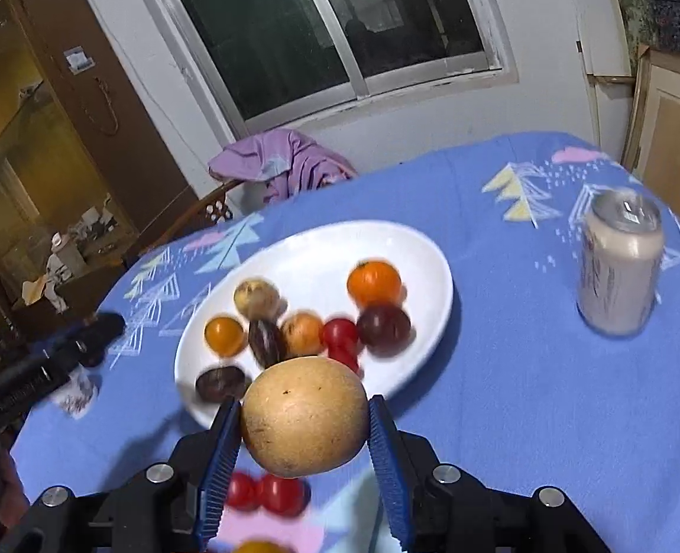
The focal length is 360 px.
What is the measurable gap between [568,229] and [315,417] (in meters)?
0.340

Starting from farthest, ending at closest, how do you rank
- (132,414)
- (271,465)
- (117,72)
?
(117,72), (132,414), (271,465)

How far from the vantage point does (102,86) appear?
1.011 metres

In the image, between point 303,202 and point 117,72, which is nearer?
point 303,202

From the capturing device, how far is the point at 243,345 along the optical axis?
1.110ft

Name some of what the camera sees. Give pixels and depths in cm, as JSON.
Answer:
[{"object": "tan round fruit", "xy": [304, 417], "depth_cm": 10.3}]

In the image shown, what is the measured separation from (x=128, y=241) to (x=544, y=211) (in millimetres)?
1234

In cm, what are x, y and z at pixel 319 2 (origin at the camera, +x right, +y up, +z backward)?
(-4.5, 103.0, -107.8)

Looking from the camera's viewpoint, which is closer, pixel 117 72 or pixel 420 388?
pixel 420 388

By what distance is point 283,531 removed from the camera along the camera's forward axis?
0.189 meters

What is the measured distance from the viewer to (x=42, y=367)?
123 mm

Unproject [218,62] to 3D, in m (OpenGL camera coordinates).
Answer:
(-0.486, 0.927, -1.296)

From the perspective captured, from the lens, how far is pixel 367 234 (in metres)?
0.382

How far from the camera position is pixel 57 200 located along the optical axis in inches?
47.24

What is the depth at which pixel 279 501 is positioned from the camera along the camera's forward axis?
0.186 metres

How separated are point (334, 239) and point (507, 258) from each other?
0.607 ft

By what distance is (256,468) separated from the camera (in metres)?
0.235

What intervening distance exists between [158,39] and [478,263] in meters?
1.459
